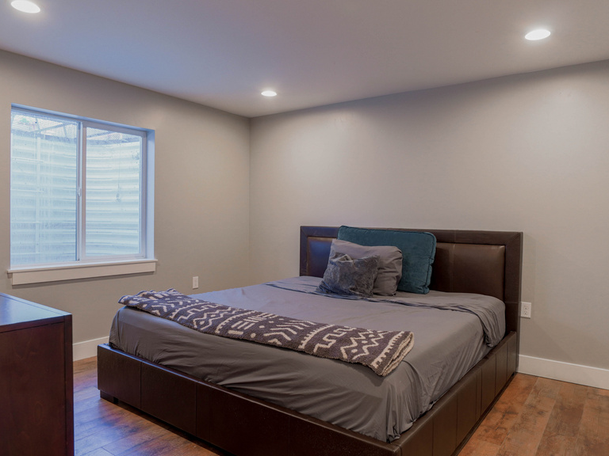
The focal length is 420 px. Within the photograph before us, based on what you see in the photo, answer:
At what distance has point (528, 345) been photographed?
3281 millimetres

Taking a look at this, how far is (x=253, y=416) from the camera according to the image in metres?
1.87

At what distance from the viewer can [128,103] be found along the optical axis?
3747mm

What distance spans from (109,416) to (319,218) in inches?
104

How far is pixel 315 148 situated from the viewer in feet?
14.5

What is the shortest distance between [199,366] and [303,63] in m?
2.26

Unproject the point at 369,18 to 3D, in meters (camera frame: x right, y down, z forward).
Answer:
(0.37, -1.21, 2.42)

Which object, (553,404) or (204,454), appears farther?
(553,404)

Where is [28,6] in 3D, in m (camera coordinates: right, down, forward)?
(-1.53, -1.23, 2.33)

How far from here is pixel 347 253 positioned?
11.2 ft

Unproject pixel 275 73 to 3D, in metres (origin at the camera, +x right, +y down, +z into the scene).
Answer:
(-0.23, -1.24, 3.37)

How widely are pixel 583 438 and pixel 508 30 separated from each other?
2354 mm

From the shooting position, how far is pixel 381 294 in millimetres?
3193

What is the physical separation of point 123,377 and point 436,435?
178 cm

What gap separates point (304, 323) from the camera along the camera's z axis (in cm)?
211

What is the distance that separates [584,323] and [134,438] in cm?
307

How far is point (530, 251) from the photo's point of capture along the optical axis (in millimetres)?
3248

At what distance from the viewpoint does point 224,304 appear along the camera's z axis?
274 cm

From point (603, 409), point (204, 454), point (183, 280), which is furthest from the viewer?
point (183, 280)

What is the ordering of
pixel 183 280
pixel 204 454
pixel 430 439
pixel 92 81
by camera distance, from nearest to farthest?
1. pixel 430 439
2. pixel 204 454
3. pixel 92 81
4. pixel 183 280

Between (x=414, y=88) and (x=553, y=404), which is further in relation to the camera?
(x=414, y=88)

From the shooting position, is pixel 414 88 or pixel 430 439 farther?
pixel 414 88

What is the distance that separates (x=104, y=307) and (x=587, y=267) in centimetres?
384
